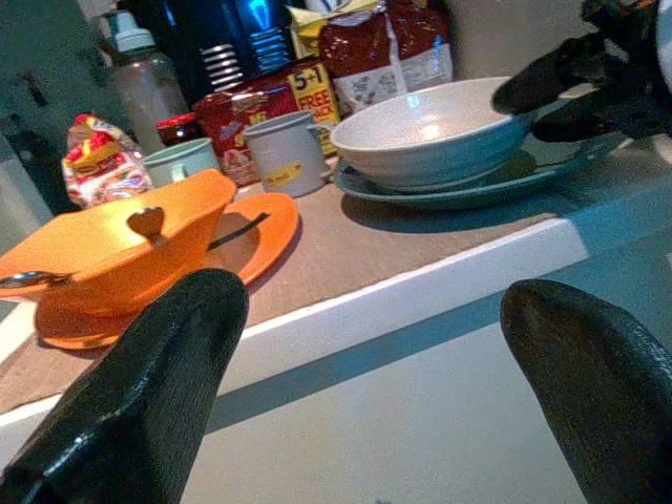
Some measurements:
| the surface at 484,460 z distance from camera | 37 cm |
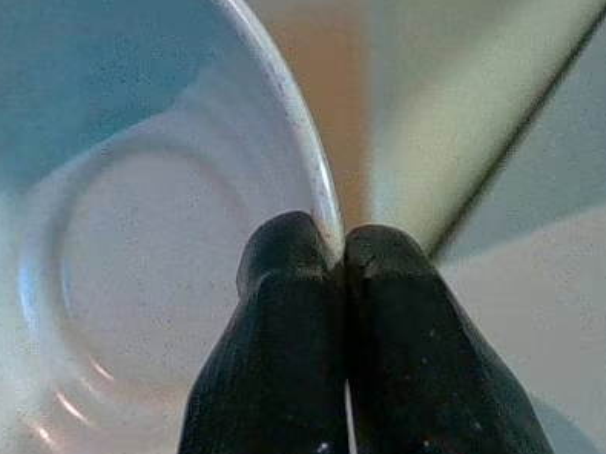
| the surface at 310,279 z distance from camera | 8 cm |
